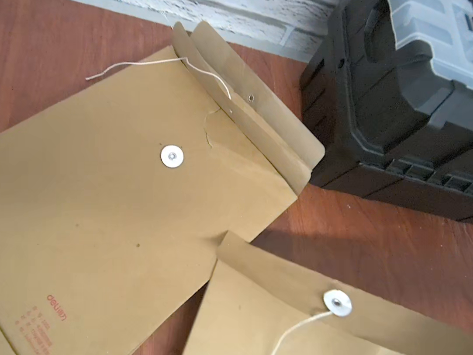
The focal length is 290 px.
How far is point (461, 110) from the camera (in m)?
0.27
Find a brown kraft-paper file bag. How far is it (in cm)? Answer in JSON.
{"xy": [45, 246], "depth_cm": 28.2}
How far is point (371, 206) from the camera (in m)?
0.43
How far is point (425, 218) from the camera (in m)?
0.45
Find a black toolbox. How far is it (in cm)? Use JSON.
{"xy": [455, 113], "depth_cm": 26.7}
